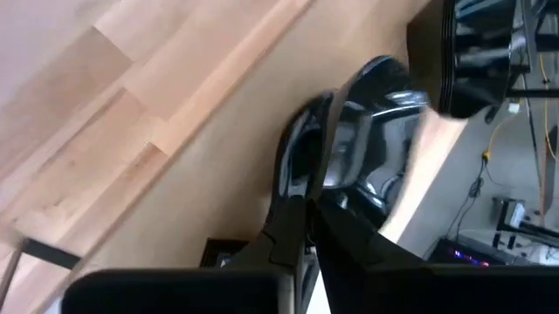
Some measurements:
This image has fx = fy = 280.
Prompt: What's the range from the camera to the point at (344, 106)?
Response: About 11.7 cm from the camera.

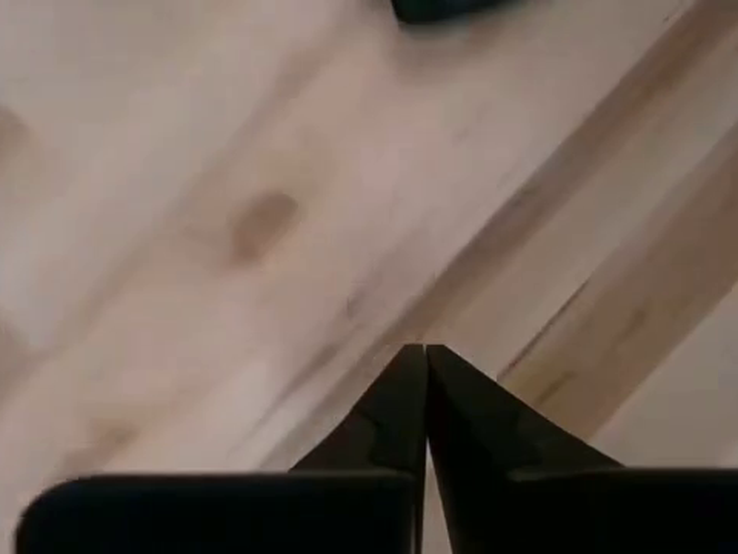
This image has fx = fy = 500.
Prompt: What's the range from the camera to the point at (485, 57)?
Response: About 19.9 cm from the camera.

